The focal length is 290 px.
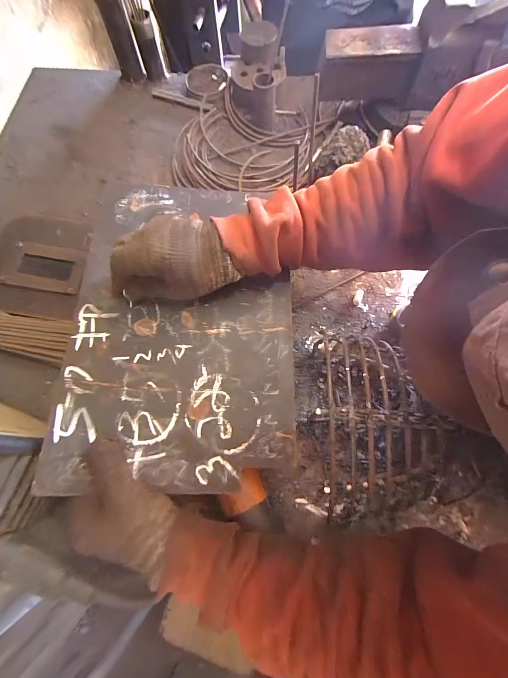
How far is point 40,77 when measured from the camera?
2.033 ft

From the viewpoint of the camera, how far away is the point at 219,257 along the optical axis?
31.6cm

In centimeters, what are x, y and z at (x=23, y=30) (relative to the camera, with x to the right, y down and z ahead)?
(-50.3, -67.1, 64.2)

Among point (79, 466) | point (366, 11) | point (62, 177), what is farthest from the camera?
point (366, 11)

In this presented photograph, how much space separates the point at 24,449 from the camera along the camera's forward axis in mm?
289

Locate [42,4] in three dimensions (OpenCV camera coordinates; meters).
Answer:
(-0.493, -0.780, 0.688)

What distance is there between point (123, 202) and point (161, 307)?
0.166m

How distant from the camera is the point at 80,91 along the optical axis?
61.9cm

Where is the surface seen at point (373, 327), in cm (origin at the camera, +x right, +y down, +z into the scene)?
(18.7, -1.8, 46.1)

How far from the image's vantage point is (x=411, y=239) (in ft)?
1.033

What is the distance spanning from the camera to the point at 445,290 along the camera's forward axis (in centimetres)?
27.2

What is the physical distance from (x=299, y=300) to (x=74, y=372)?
1.081ft

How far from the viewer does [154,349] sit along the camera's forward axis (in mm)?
343

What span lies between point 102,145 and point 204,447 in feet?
1.975

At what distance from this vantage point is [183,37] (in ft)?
3.079

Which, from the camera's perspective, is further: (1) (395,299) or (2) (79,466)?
(1) (395,299)

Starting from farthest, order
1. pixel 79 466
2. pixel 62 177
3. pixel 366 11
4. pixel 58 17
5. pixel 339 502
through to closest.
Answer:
pixel 58 17 > pixel 366 11 > pixel 62 177 > pixel 339 502 > pixel 79 466

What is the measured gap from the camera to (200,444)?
0.315m

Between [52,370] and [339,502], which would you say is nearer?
[339,502]

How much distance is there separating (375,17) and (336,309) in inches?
25.82

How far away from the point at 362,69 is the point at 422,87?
0.354 ft

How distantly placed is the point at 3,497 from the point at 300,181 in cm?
60.9
